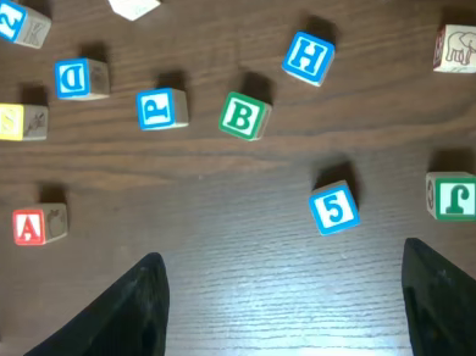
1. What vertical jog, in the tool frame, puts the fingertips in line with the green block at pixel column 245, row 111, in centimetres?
down: 3.7 cm
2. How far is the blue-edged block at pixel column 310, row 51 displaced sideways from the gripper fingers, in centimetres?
right: 2.6 cm
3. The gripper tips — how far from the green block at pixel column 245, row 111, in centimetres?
21.1 cm
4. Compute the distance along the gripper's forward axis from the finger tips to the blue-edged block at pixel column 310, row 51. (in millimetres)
217 mm
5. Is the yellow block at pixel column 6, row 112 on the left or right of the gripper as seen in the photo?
left
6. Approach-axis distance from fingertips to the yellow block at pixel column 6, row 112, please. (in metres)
0.237 m
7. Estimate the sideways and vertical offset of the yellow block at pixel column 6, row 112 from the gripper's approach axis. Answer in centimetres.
left: 22.8 cm, down: 5.0 cm
